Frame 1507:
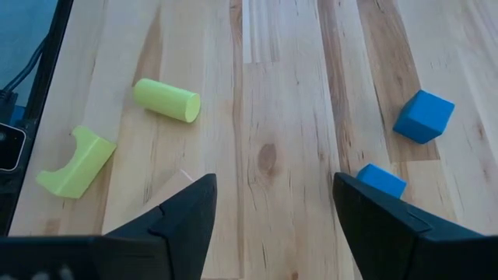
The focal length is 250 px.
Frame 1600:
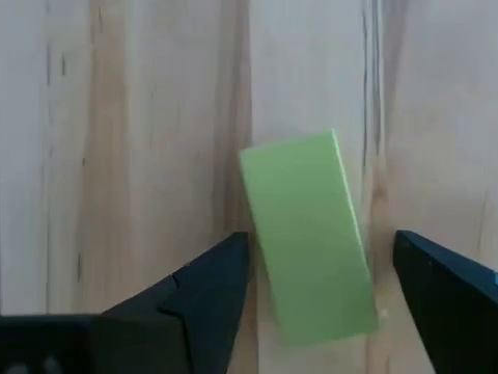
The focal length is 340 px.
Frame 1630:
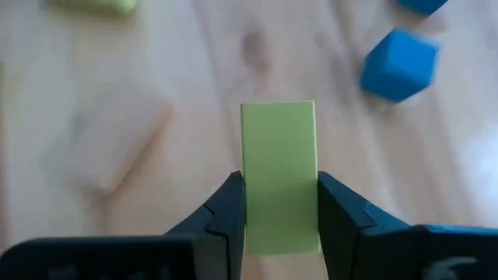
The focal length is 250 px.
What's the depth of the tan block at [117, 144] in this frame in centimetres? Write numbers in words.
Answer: fifteen centimetres
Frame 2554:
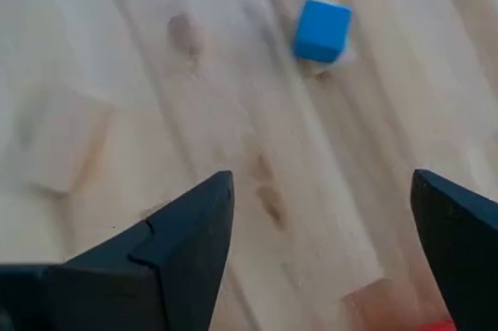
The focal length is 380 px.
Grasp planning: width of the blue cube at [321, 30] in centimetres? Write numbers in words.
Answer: three centimetres
